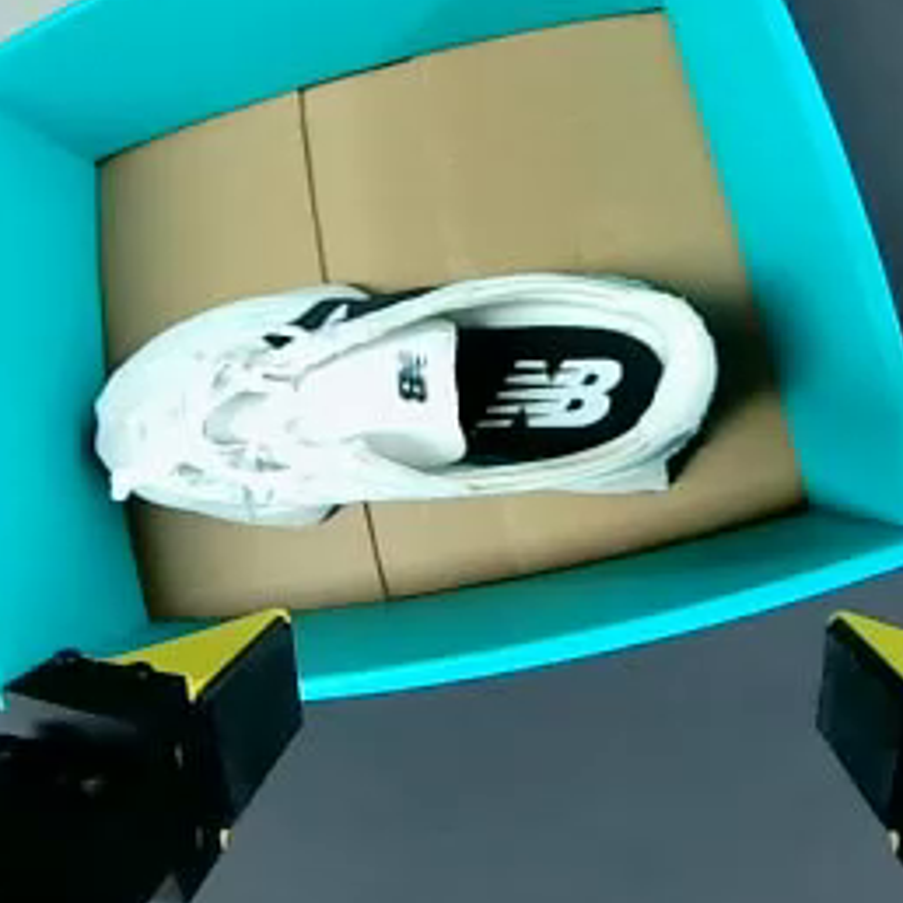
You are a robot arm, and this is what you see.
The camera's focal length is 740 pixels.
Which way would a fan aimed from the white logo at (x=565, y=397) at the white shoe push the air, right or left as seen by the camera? Left
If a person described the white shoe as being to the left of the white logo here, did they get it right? Yes
